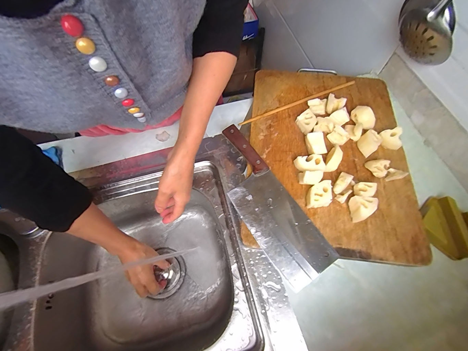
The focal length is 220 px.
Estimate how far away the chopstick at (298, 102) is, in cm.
47.9
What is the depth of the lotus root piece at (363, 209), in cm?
36.5
